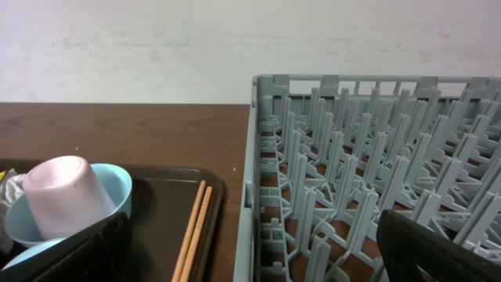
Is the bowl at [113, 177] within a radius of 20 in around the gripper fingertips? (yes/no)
yes
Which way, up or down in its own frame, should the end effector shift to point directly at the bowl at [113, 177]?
down
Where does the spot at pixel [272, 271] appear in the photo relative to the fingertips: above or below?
below
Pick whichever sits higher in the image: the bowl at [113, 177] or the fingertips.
the bowl at [113, 177]
